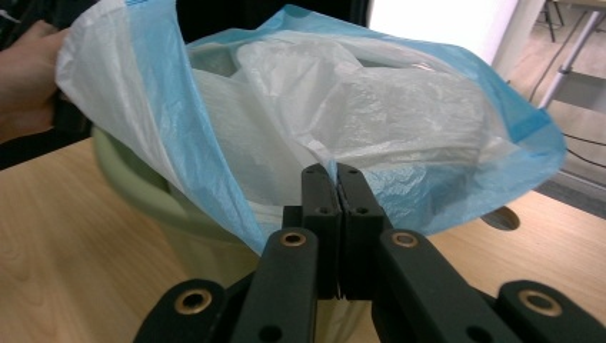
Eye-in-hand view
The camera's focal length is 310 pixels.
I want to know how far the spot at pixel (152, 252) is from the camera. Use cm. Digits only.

33.3

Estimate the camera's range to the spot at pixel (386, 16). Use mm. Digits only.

1701

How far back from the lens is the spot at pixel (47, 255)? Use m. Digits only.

0.328

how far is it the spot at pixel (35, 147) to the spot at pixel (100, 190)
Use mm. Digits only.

887

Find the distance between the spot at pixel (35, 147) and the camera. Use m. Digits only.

1.027

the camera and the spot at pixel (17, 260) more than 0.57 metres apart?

Nope

